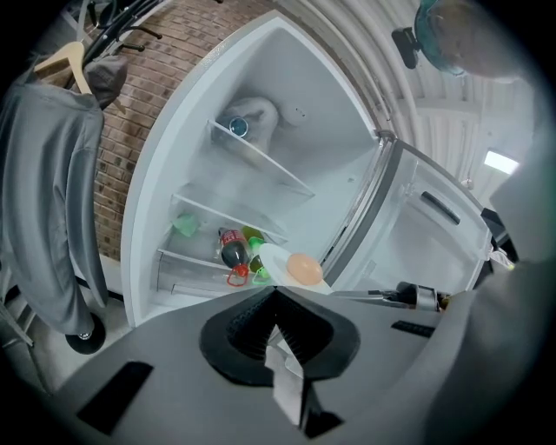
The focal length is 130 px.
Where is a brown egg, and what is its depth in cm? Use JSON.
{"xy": [304, 268], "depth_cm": 17.9}
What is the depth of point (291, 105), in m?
0.335
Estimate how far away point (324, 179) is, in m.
0.452
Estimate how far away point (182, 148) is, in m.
0.187
